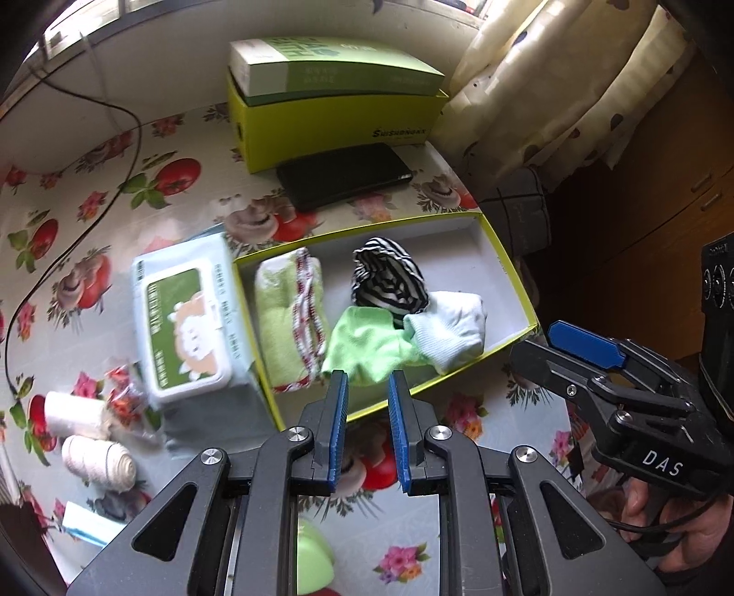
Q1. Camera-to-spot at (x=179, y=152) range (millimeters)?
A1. Close to 279 mm.

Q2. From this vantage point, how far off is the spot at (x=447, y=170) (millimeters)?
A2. I'd say 371 mm.

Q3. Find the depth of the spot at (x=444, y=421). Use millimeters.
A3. Its depth is about 250 mm.

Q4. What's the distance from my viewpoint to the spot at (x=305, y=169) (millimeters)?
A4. Estimated at 299 mm.

